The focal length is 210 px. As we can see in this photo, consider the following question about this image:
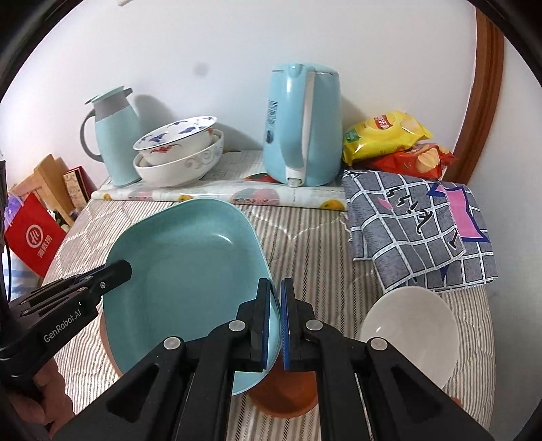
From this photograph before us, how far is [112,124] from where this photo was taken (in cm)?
30.4

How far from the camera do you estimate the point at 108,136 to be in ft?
1.02

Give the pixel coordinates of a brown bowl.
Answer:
(281, 394)

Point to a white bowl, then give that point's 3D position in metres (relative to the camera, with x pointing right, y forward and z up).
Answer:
(410,329), at (0.156, 0.184, -0.113)

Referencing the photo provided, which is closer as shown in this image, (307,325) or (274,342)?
(307,325)

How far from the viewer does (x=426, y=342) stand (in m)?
0.17

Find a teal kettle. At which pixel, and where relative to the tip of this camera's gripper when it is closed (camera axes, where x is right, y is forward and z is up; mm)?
[301,126], offset (31, 97, 162)

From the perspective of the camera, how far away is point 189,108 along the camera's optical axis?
15.63 inches

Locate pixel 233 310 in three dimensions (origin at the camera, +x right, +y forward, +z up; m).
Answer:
(-0.030, 0.141, -0.057)

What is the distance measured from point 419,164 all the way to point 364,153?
10.4cm

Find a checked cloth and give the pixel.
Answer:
(420, 231)

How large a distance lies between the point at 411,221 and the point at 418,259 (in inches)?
2.62

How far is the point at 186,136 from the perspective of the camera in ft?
0.97

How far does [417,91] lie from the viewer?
29.6cm

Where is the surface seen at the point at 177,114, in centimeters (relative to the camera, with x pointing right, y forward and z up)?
(-23.7, 41.0, 28.2)

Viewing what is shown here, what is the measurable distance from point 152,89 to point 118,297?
486mm

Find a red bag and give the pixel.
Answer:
(33, 234)

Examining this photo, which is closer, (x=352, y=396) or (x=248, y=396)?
(x=352, y=396)

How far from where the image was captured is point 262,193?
1.055 ft

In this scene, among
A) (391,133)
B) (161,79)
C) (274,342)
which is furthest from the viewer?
(161,79)

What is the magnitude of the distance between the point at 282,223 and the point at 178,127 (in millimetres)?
344

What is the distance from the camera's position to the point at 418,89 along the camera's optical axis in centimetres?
29.2
